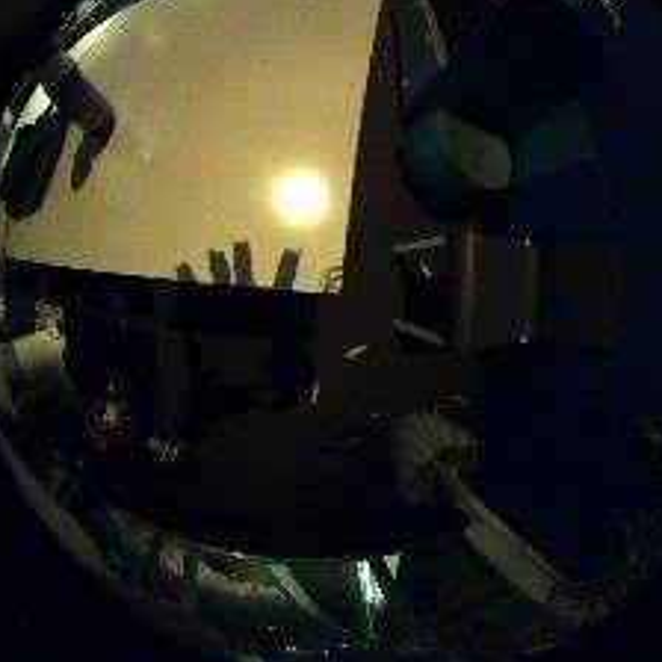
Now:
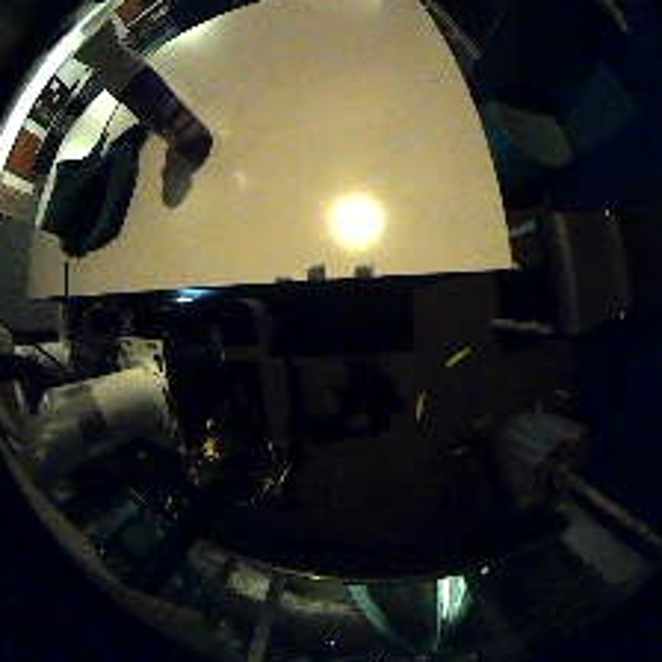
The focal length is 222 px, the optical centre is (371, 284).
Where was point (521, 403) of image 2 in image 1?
[417, 402]
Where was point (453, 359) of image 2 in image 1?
[353, 352]
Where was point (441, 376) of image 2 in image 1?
[341, 367]
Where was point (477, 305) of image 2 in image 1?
[382, 305]
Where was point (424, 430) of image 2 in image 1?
[319, 417]
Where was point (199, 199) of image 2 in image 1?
[96, 186]
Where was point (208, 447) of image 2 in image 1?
[111, 412]
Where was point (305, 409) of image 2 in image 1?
[204, 385]
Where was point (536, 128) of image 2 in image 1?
[481, 147]
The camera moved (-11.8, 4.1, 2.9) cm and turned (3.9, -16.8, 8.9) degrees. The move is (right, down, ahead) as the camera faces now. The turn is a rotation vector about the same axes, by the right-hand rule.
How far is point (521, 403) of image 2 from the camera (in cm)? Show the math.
Match in image 1: (417, 402)
Lens distortion: too large to triangulate
Depth ≈ 101.0 cm
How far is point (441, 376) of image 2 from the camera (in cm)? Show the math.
Match in image 1: (341, 367)
Lens distortion: too large to triangulate
Depth ≈ 100.2 cm
